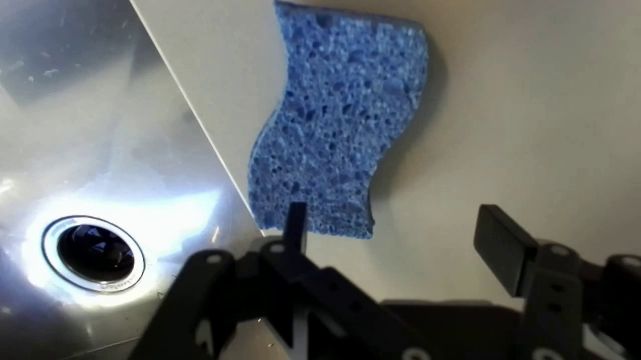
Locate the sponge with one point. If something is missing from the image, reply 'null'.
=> [340, 120]
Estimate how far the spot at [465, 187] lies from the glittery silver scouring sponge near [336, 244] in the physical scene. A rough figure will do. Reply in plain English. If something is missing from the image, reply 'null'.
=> null
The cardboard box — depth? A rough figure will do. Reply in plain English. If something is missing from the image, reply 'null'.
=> null
